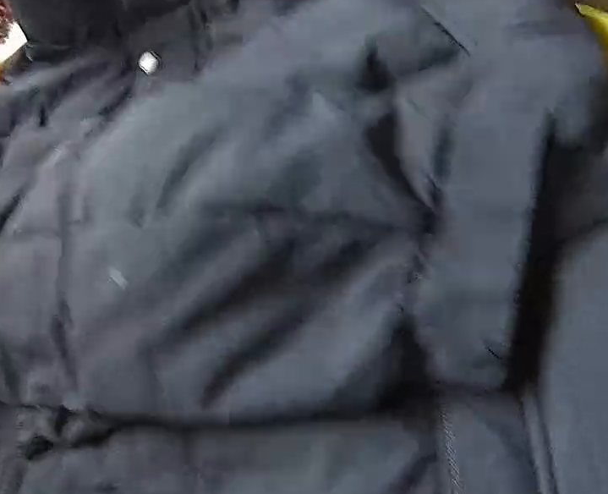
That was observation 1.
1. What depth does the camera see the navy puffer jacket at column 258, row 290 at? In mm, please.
219 mm
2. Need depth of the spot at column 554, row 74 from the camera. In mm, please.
203 mm
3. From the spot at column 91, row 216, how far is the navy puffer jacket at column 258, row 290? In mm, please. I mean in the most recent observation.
119 mm
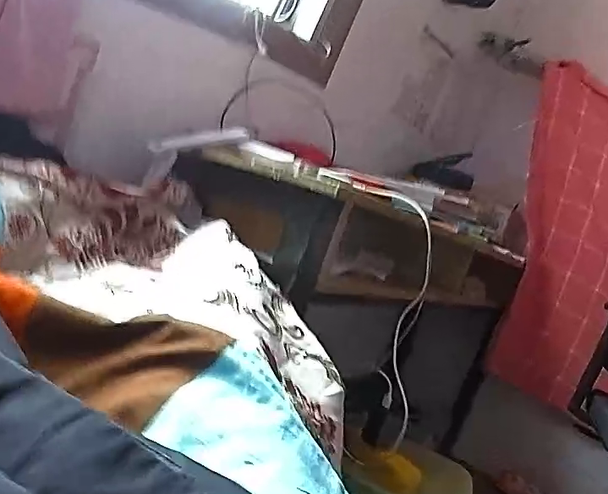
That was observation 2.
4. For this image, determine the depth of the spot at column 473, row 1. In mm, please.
1294 mm
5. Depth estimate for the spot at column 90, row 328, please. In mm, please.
386 mm
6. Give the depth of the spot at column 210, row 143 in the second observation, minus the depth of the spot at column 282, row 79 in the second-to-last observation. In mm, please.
566 mm
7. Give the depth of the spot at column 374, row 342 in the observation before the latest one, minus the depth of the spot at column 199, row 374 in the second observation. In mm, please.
-158 mm
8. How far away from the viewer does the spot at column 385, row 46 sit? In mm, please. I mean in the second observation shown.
1250 mm
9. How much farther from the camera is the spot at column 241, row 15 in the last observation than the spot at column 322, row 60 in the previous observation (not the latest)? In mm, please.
666 mm
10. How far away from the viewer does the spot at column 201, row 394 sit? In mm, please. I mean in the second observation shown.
349 mm
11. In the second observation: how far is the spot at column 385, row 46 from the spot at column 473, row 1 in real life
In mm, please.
318 mm
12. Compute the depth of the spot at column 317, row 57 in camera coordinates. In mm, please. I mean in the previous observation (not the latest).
260 mm
